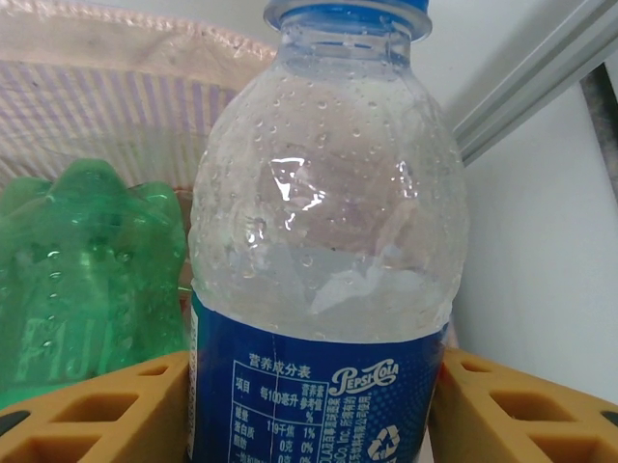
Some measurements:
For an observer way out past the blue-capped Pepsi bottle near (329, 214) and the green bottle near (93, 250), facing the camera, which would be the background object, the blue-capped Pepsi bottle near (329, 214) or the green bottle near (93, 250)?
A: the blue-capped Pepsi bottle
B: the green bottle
A
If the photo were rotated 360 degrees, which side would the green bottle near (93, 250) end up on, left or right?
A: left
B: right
A
